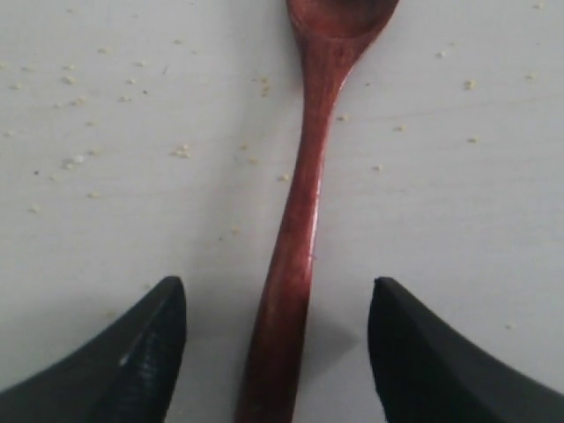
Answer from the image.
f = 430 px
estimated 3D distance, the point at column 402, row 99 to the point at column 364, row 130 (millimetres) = 19
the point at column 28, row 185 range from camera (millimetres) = 141
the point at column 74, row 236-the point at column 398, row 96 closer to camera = point at column 74, row 236
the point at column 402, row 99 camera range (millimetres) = 158
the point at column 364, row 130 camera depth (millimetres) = 154
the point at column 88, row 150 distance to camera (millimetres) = 146
